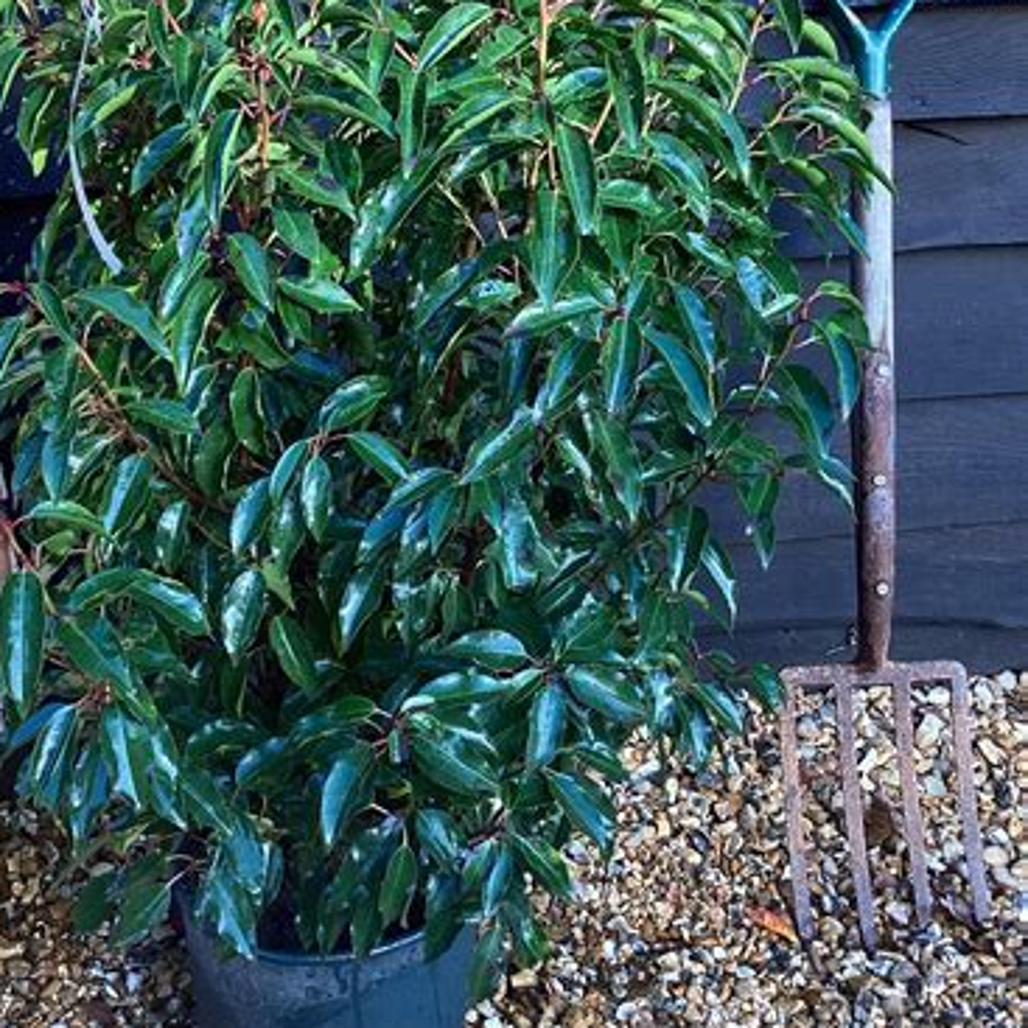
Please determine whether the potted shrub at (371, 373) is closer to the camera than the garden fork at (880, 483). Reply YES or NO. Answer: YES
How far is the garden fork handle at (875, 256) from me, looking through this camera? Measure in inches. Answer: 91.0 inches
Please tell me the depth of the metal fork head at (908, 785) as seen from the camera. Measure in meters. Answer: 2.383 meters
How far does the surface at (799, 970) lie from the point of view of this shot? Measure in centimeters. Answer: 229.6 centimeters
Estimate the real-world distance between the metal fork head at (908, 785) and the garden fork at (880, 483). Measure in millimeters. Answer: 300 millimeters
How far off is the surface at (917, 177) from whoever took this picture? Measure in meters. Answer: 2.491 meters
